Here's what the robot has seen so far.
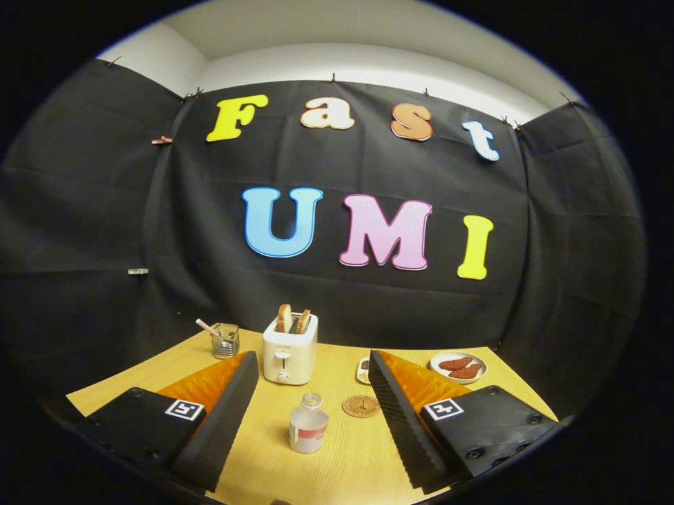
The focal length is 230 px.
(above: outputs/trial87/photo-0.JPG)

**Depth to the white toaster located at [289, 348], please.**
About 45.7 centimeters.

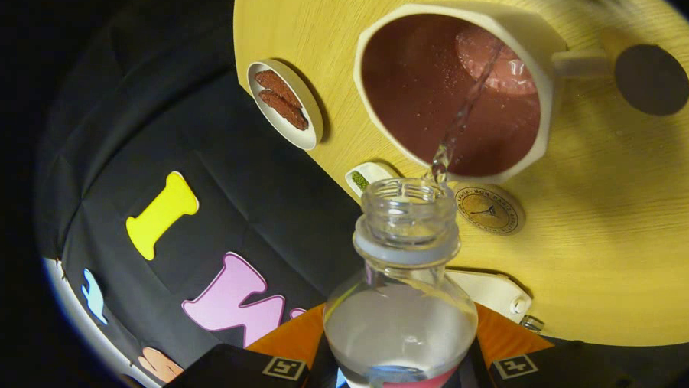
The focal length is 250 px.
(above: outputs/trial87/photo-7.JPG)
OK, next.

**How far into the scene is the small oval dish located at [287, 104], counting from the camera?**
About 40.4 centimeters.

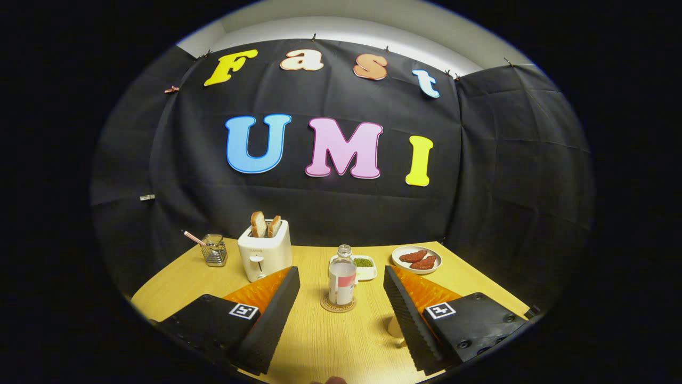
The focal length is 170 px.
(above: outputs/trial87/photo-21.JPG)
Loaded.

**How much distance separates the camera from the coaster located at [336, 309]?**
About 33.8 centimeters.

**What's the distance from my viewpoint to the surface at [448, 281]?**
About 44.9 centimeters.

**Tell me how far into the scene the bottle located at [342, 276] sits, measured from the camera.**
About 32.2 centimeters.

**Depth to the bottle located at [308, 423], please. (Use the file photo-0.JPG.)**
About 23.9 centimeters.

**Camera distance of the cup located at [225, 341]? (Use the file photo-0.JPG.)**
About 53.6 centimeters.

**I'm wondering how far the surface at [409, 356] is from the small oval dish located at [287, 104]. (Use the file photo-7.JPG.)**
About 43.2 centimeters.

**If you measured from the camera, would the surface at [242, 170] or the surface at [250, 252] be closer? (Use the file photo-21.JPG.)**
The surface at [250, 252].

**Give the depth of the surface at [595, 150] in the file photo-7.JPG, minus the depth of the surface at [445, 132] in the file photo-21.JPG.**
-79.6 centimeters.

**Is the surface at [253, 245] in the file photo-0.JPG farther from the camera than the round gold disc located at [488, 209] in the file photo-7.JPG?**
Yes.

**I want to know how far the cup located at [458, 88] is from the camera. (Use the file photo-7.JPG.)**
About 12.8 centimeters.

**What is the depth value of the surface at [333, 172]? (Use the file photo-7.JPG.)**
About 55.5 centimeters.

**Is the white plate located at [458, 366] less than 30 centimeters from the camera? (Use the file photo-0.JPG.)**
No.

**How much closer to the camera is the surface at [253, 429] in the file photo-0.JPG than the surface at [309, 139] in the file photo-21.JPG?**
43.4 centimeters.

